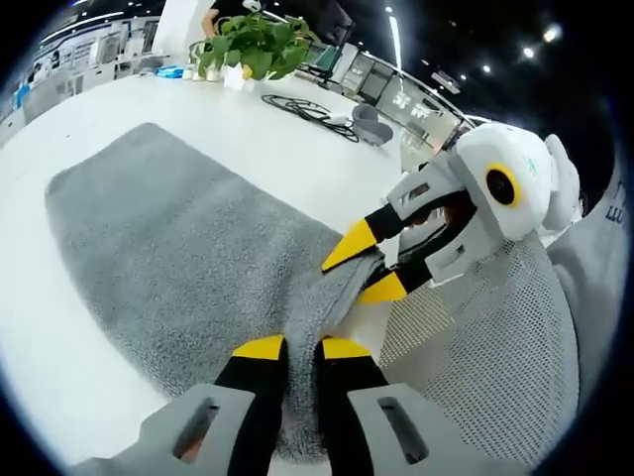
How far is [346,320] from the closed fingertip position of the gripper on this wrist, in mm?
62

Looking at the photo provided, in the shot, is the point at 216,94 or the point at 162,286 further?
the point at 216,94

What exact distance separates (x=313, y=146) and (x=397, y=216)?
29.5 centimetres

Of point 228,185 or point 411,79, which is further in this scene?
point 411,79

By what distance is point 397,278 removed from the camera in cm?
13.9

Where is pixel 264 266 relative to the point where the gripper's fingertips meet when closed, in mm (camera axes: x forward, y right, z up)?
(30, -30, 32)

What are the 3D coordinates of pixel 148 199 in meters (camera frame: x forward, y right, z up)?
(0.151, -0.150, 0.039)

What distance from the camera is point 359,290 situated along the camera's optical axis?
0.452ft

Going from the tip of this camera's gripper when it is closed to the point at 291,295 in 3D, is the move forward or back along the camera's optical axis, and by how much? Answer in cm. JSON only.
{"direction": "forward", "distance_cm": 2.4}

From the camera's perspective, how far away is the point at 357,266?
14.7cm

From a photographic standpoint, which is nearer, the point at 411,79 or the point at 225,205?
the point at 225,205

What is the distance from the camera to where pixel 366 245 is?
0.483 ft

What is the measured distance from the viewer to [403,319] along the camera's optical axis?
0.622ft

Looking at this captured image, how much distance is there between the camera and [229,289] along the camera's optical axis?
0.136 metres

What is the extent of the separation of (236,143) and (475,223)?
0.318 metres

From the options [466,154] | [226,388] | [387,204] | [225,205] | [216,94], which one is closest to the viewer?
[226,388]

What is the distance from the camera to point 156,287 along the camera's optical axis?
0.375 ft

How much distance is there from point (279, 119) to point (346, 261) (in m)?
0.411

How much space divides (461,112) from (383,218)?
691.6cm

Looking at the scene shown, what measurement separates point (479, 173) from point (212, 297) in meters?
0.193

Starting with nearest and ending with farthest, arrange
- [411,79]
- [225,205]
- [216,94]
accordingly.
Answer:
[225,205] < [216,94] < [411,79]

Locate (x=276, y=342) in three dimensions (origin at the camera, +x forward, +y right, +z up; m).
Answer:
(0.096, -0.016, -0.051)

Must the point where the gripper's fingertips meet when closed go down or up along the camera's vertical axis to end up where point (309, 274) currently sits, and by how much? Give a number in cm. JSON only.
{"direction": "up", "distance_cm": 2.5}

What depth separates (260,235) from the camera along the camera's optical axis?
0.171 meters

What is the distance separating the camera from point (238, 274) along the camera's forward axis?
0.475 ft

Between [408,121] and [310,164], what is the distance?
6412 millimetres

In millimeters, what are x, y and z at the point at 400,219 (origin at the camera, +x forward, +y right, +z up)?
(141, 66, 16)
